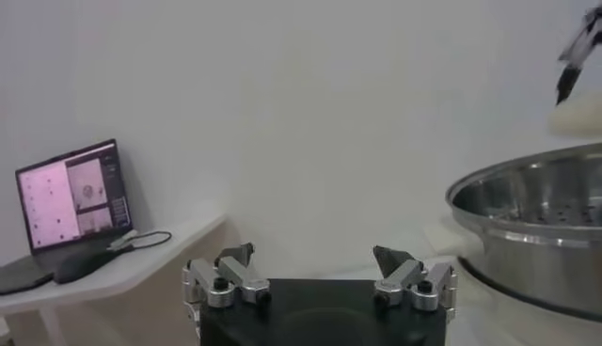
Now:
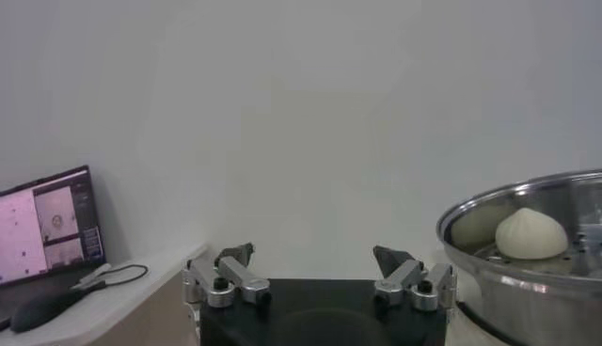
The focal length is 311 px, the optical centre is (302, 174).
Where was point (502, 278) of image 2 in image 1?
[506, 234]
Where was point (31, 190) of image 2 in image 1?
[64, 162]
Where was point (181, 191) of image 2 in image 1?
[201, 164]
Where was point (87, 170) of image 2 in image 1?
[114, 144]
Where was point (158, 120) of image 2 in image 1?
[180, 96]
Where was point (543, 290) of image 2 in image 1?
[544, 242]
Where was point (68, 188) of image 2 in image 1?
[97, 160]
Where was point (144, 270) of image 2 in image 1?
[168, 235]
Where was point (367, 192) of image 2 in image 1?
[381, 167]
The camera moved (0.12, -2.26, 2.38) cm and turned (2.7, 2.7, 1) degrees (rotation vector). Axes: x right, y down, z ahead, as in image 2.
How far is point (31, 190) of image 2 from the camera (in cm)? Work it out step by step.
Same point in image 1: (64, 162)
Lens distortion: small
Without the rotation = (64, 162) rotated by (-2.7, -2.7, -1) degrees = (40, 181)
Disparity in x = 40 − 31 = 9 px, too small to triangulate
Depth by eye ≈ 77.8 cm
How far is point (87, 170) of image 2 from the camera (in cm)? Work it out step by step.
Same point in image 1: (114, 144)
Lens distortion: small
Without the rotation = (114, 144) rotated by (-2.7, -2.7, -1) degrees = (94, 162)
Disparity in y = 162 − 170 = -8 px, too small to triangulate
Depth by eye ≈ 74.7 cm
